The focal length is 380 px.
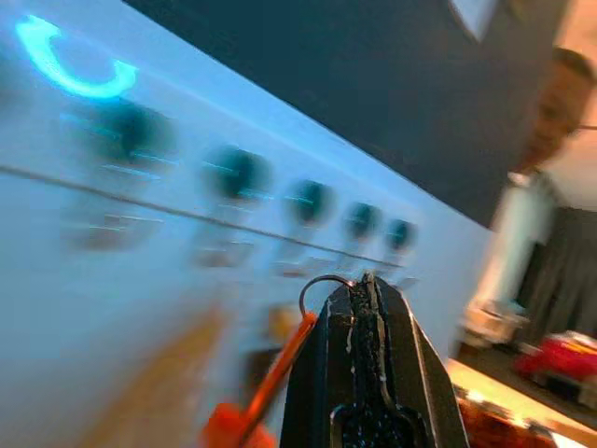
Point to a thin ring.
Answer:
(321, 286)

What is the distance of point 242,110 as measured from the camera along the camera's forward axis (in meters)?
0.131

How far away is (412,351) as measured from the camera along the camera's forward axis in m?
0.075

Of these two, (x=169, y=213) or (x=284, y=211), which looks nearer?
(x=169, y=213)

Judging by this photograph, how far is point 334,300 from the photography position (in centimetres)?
9.4

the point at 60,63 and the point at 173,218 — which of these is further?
the point at 173,218

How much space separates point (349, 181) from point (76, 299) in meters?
0.126

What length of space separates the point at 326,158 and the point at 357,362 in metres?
0.114

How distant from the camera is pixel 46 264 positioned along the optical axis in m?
0.099

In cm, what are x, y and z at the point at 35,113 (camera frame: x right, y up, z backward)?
(-6.3, 2.7, -8.9)

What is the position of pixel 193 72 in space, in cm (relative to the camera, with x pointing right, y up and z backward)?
(-3.3, 4.7, -11.5)

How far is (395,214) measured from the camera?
0.227m

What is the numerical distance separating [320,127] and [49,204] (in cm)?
10.5

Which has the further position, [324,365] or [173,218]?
[173,218]

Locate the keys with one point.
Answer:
(265, 397)

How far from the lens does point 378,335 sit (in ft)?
0.256

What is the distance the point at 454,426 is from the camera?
6.4 cm

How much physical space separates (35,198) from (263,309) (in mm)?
95

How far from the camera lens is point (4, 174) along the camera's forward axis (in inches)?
3.44
